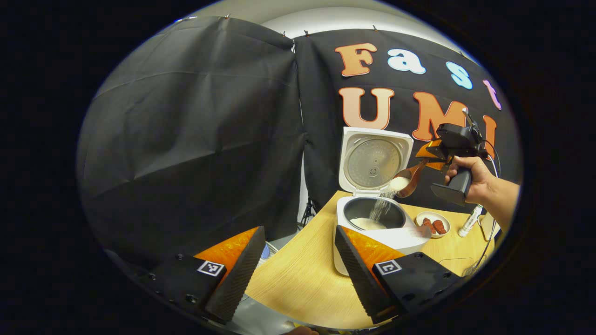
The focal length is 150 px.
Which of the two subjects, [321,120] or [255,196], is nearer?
[255,196]

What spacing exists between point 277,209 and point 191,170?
2.085 ft

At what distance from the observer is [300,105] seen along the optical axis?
3.261ft

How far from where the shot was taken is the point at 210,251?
0.083 meters

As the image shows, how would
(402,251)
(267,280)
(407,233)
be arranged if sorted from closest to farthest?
(402,251)
(407,233)
(267,280)

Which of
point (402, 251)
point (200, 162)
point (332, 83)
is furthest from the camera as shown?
point (332, 83)

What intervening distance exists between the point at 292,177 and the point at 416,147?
817 millimetres

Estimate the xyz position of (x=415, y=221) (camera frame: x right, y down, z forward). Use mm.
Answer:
(521, 260, 459)

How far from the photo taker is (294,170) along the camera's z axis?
1.041 meters

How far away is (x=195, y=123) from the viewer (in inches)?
17.32

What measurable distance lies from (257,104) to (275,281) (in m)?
0.823

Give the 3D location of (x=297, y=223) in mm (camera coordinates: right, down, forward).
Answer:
(8, 599, 1365)

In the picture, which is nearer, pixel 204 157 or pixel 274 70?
pixel 204 157

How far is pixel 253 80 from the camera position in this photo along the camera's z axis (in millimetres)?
610

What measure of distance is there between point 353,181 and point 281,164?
1.732 feet

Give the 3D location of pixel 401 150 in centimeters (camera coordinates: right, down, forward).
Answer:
(33.2, -6.9, 38.7)

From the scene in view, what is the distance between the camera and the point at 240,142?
63.5 centimetres

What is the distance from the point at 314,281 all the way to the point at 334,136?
91.5 centimetres

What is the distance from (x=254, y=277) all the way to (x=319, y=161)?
35.98 inches

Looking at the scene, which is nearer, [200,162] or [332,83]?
[200,162]

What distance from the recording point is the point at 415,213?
54.0cm

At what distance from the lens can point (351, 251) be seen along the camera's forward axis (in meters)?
0.092

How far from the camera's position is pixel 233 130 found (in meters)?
0.592
